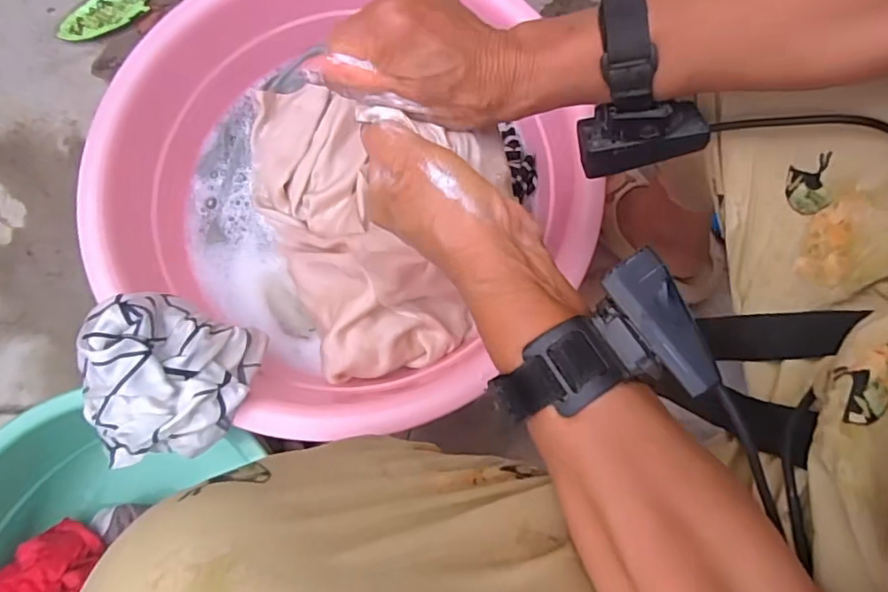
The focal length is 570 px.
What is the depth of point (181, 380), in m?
0.43
